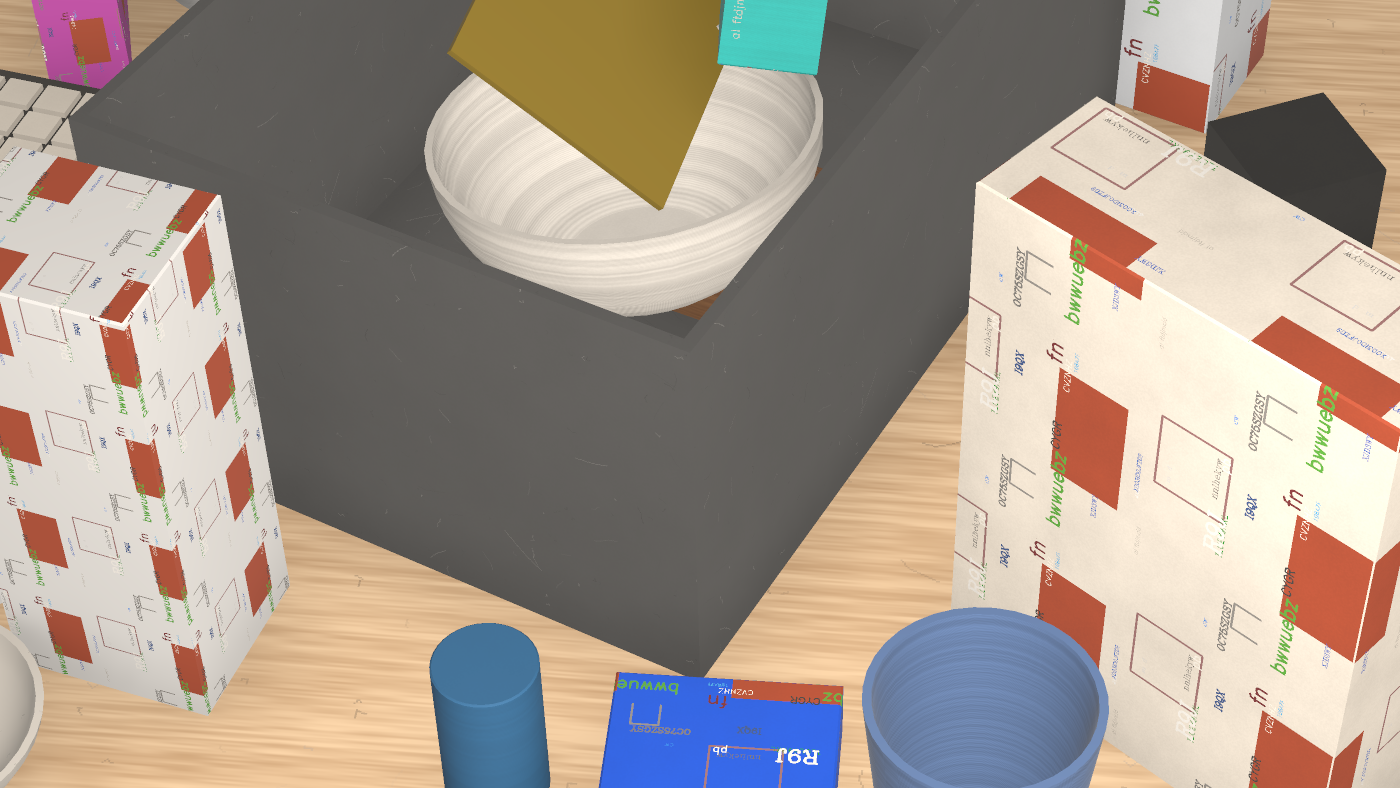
> Of the surface at (1381, 36) and the cylinder at (489, 709), which sits deeper in the scene?
The surface at (1381, 36).
> Of the tile at (603, 76) and the box at (129, 435), which sits deeper in the scene?
The tile.
> Of the surface at (1373, 536) and the surface at (807, 534), which sits deeper in the scene?
The surface at (807, 534).
